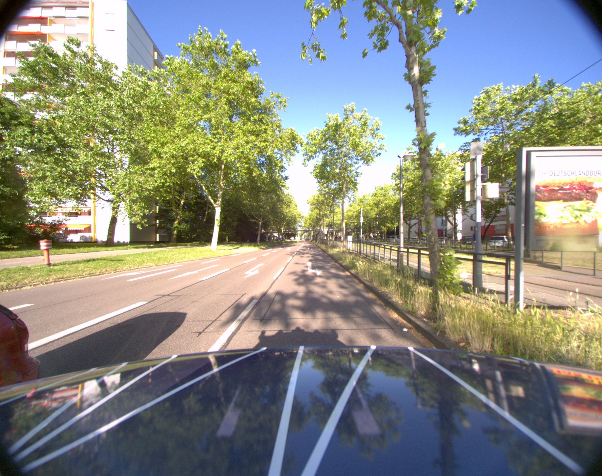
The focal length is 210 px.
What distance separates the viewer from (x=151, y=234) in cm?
4038

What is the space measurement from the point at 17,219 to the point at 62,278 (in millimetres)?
10602

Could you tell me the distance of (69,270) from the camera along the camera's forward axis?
1008 centimetres

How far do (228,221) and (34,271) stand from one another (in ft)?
121

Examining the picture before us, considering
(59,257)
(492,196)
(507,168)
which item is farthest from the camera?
(507,168)

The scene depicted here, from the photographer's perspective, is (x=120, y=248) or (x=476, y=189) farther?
(x=120, y=248)

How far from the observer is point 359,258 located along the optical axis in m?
12.9

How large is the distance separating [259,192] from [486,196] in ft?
83.5

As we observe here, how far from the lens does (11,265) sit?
35.1 ft

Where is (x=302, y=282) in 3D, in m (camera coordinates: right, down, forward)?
(0.03, 1.59, 8.09)

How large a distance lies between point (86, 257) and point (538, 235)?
20.9 meters

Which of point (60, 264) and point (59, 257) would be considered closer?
point (60, 264)

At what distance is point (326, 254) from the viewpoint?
1977 centimetres

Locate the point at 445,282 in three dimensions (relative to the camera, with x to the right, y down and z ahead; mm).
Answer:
(2748, 811, 4056)

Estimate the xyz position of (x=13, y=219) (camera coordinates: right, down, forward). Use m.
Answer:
(-18.79, -1.32, 13.74)

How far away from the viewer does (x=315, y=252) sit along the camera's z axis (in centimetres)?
2309

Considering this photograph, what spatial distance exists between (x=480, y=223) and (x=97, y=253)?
2397 cm

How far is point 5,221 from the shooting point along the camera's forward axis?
13.4 metres

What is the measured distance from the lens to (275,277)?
30.4ft

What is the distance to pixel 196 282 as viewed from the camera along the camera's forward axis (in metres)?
8.64

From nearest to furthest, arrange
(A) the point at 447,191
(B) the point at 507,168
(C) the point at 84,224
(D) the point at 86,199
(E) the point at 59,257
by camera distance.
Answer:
(A) the point at 447,191
(E) the point at 59,257
(D) the point at 86,199
(B) the point at 507,168
(C) the point at 84,224

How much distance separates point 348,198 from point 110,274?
85.5 feet
